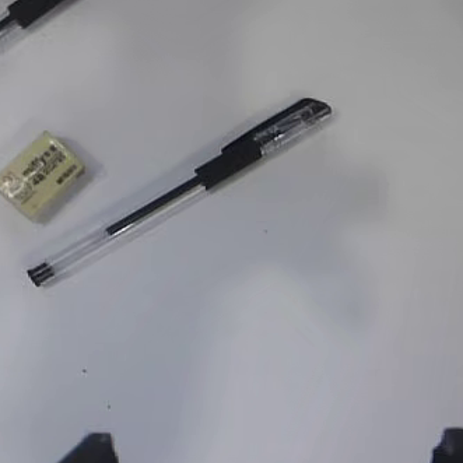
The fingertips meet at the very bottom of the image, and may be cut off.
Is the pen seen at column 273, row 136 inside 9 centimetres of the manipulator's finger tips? No.
